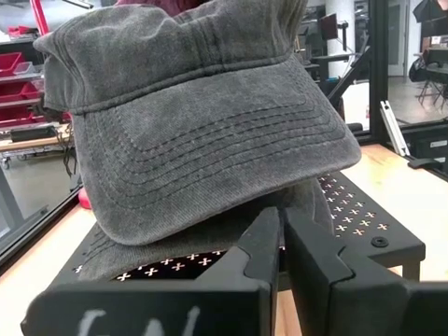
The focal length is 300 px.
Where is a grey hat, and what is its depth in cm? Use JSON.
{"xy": [210, 126], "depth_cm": 14.1}
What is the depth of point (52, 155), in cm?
395.2
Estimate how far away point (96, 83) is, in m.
0.16
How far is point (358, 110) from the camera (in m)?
0.85
